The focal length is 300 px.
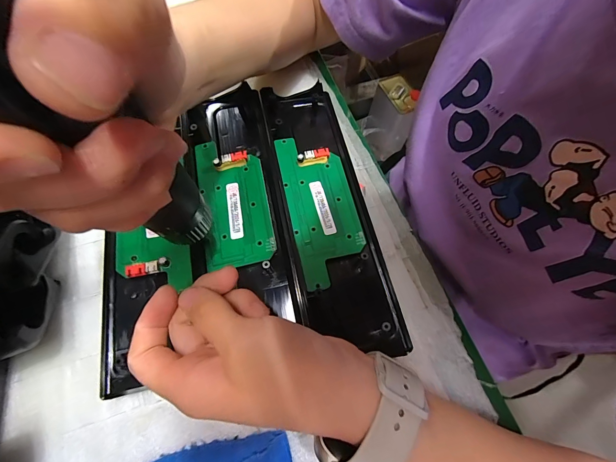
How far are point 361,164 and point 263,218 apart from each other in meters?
0.11

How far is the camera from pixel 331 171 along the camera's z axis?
0.849 ft

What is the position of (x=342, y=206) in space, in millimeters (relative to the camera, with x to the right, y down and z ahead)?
(29, -20, 246)

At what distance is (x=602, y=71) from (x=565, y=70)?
0.70 inches

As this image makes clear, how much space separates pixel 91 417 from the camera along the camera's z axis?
0.622 ft

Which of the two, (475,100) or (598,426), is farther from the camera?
(598,426)

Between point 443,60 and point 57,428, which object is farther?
point 443,60

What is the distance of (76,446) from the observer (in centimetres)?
18.4

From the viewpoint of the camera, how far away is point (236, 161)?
25.2 centimetres

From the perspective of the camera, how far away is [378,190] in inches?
10.71

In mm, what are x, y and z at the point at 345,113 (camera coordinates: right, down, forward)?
(38, -120, 307)

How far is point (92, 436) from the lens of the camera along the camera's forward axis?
0.19m

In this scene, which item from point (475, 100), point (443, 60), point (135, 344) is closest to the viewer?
point (135, 344)

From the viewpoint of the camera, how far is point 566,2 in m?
0.16

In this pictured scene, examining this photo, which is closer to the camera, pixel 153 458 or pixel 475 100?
pixel 153 458

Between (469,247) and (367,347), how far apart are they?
12.6 centimetres

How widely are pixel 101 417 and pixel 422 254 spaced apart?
25.4 centimetres

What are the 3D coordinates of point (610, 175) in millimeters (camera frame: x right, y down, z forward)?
(165, -30, 163)

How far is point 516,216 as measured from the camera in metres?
0.21

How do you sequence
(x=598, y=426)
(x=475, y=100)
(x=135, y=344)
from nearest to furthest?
(x=135, y=344), (x=475, y=100), (x=598, y=426)

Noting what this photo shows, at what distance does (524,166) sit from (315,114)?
183mm

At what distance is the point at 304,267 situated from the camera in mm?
224

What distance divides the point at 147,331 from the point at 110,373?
0.229 feet
